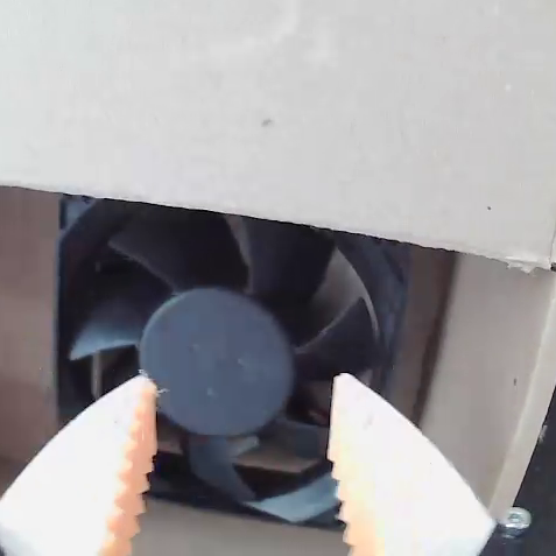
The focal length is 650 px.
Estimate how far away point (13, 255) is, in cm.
20.9
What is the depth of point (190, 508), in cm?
22.0
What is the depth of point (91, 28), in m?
0.095
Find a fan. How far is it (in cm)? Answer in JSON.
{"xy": [220, 359], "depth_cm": 17.2}
